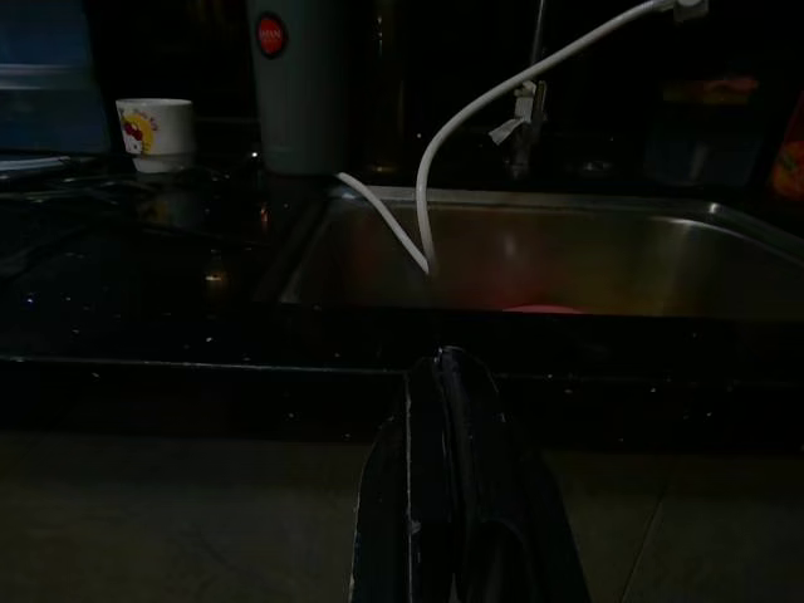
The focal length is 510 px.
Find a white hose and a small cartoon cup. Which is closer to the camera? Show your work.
White hose: pixel (349, 181), depth: about 67.5 cm
Small cartoon cup: pixel (155, 124), depth: about 61.1 cm
Depths: 61.1 < 67.5
Answer: small cartoon cup
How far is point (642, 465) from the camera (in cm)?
29.9
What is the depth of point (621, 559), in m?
0.335
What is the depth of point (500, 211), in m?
0.687
